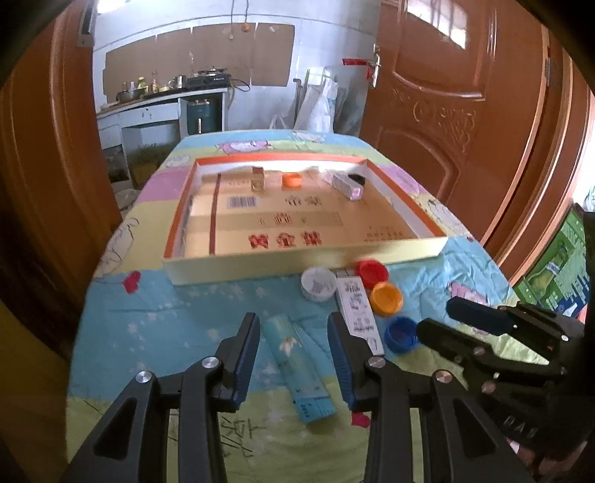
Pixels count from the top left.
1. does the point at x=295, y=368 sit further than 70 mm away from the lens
Yes.
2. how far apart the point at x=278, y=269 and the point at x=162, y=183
265 mm.
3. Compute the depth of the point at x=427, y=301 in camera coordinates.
198 mm.
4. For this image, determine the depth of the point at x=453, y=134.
502 mm.
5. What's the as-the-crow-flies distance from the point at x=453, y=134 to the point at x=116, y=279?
848 mm.
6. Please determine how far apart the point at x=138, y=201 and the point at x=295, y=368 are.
312 mm.
